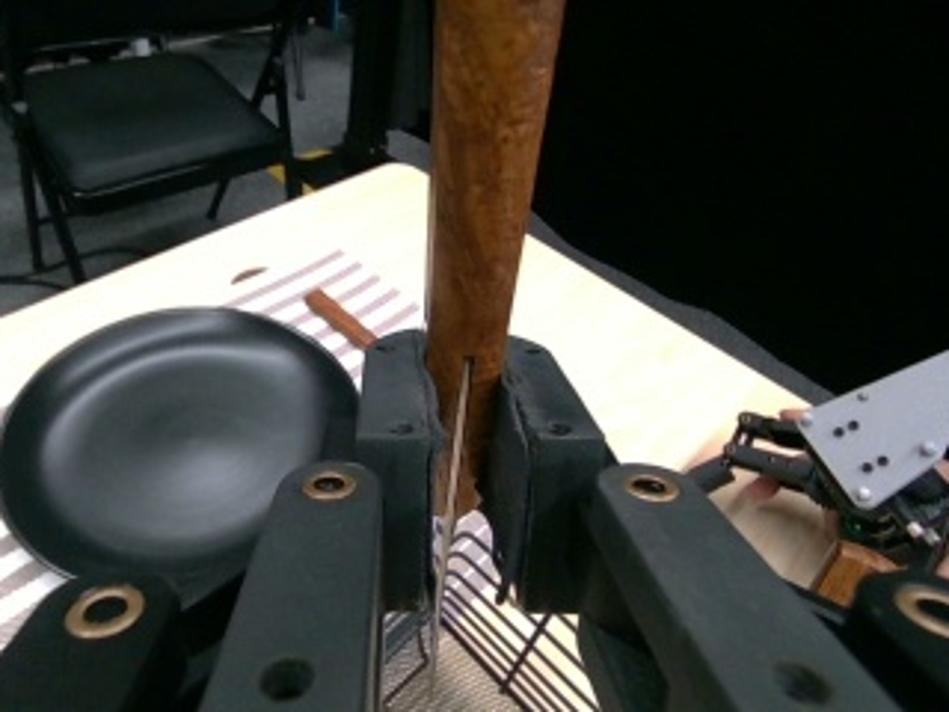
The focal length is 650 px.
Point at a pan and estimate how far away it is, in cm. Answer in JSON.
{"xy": [173, 431], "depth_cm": 39.9}
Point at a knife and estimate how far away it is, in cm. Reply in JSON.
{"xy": [487, 223], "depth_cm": 7.7}
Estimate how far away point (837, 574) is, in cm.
33.0
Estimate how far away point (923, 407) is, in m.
0.293
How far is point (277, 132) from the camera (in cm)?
115.6
